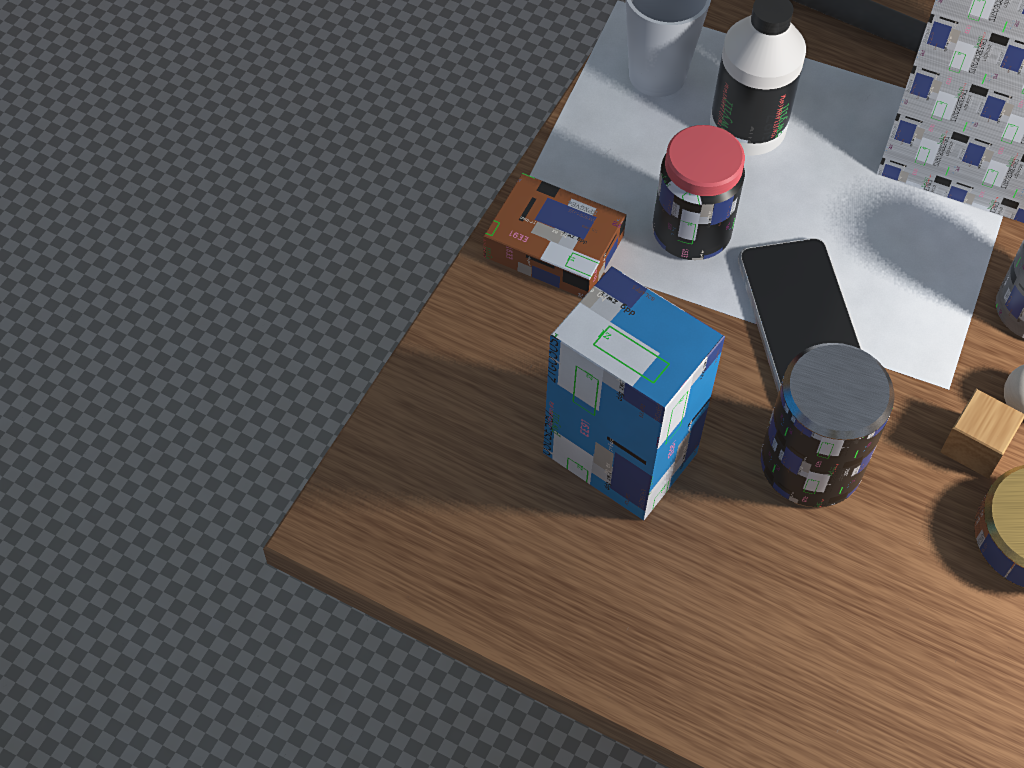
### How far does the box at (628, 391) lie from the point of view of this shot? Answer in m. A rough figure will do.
1.0 metres

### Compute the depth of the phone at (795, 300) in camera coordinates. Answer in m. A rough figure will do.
1.2 metres

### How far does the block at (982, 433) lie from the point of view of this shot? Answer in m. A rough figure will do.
1.1 metres

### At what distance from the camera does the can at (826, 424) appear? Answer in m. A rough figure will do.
1.1 metres

